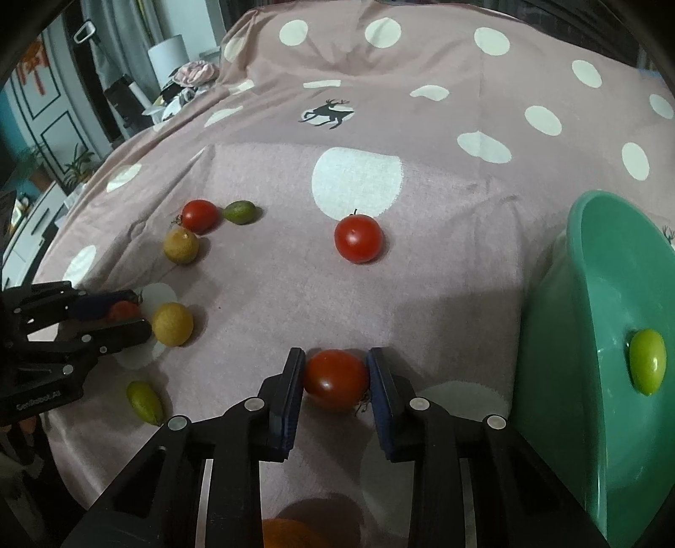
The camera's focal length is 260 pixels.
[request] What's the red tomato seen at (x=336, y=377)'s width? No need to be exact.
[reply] around 28 mm
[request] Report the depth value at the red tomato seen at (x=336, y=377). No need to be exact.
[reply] around 102 mm
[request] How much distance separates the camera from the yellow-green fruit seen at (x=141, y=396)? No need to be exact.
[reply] around 109 mm
